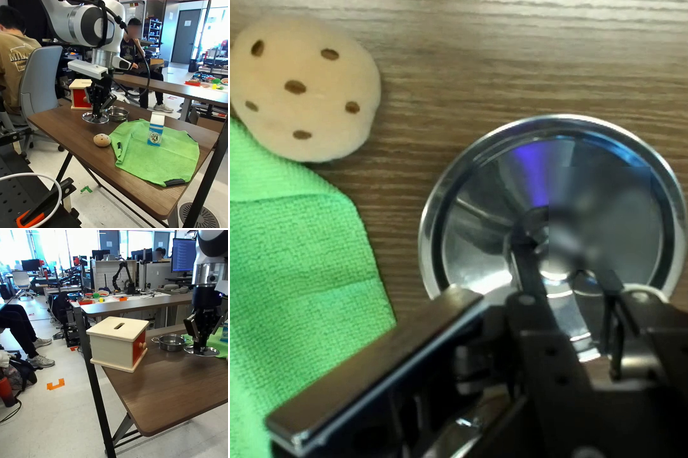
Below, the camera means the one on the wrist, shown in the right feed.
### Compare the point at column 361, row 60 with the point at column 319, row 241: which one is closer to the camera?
point at column 361, row 60

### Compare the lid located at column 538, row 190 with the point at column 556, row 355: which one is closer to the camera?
point at column 556, row 355

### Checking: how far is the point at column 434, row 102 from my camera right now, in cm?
20.2

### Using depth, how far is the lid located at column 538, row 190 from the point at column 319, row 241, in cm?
9.8

